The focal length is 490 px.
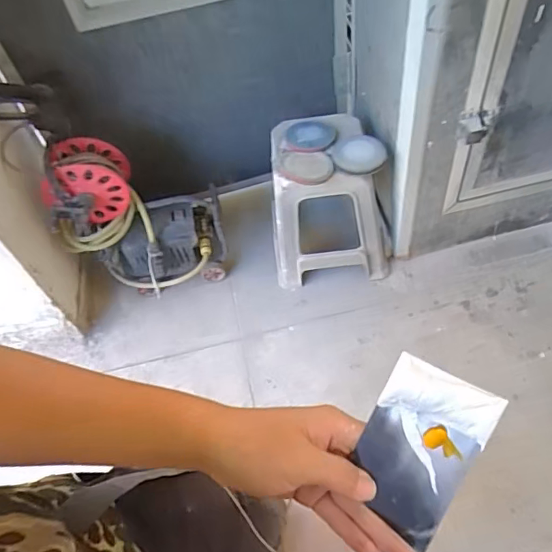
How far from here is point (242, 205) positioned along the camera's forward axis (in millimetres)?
1695

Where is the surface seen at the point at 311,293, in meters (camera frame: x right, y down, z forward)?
(0.115, 0.053, 1.574)

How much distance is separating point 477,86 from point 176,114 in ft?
2.84

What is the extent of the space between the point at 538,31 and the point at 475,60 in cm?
14.5

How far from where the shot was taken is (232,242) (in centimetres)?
167.0

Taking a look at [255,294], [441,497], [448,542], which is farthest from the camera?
[255,294]

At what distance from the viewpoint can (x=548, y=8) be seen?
3.235ft

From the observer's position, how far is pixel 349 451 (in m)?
0.36

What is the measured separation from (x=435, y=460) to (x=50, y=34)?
140.5cm

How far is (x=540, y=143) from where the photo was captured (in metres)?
1.31

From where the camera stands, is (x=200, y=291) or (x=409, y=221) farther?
(x=200, y=291)

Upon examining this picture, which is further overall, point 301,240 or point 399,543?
point 301,240

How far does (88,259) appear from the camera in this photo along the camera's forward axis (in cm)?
173.4

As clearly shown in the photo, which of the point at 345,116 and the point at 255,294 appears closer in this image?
the point at 345,116

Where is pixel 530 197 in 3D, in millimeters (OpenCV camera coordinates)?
(799, -245, 1481)

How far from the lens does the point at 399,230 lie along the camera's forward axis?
1.51m

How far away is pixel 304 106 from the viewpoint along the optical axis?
1570 mm

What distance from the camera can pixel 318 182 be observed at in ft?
4.20

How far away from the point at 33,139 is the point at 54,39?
27.9 centimetres

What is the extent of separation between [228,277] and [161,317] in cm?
24.3

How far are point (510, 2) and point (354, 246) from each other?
0.75m

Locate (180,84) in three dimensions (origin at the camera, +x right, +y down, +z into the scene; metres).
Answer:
(-0.275, -0.552, 1.410)

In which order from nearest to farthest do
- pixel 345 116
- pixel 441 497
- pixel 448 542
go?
pixel 441 497, pixel 448 542, pixel 345 116
